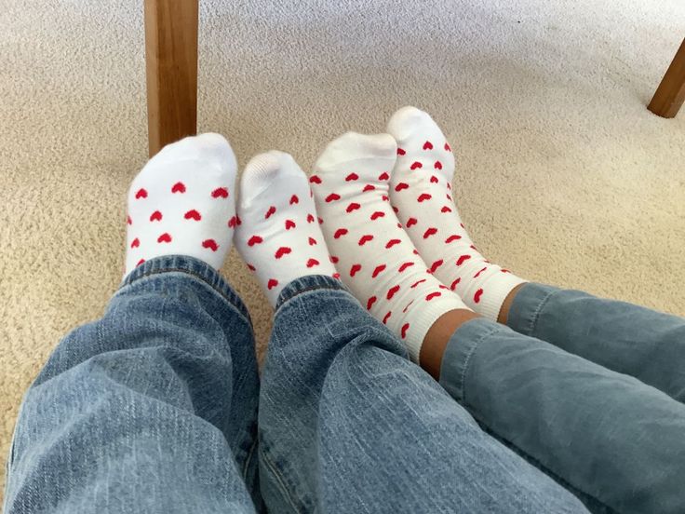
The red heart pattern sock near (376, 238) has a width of 8 cm.
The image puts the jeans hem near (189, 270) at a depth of 82 cm.
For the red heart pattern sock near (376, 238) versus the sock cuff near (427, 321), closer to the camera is the sock cuff.
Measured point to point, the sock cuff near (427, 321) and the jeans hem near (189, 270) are 21 cm apart.
